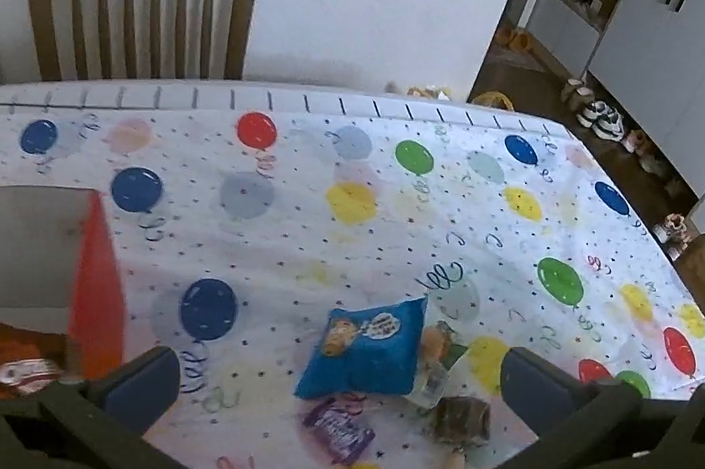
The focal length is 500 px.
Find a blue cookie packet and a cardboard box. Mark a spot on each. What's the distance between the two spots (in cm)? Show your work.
Blue cookie packet: at (366, 352), depth ≈ 27.4 cm
Cardboard box: at (25, 255), depth ≈ 24.7 cm
Gap in the image plane ≈ 20.5 cm
Depth gap = 27.4 - 24.7 = 2.7 cm
Total distance = sqrt(gap in the image plane^2 + depth gap^2) = sqrt(20.5^2 + 2.7^2) = 20.7 cm
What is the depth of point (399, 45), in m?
1.193
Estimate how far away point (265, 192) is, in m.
0.402
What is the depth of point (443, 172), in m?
0.472
